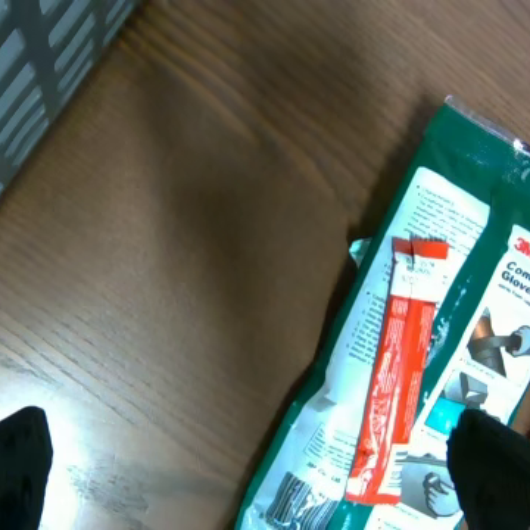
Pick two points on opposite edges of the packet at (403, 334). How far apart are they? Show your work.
Real size ~ 15.3 cm
Edges: (372, 502), (421, 240)
Size in the image = sqrt((421 - 372)**2 + (502 - 240)**2) = 267 px
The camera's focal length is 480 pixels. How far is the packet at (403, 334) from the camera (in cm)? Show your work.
Distance from the camera = focal length * real size / size in the image = 480 * 15.3 / 267 = 27.5 cm
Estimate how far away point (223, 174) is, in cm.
28.8
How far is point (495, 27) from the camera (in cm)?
33.5
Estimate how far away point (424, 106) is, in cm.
32.0
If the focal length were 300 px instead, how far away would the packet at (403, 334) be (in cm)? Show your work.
Distance from the camera = focal length * real size / size in the image = 300 * 15.3 / 267 = 17.2 cm
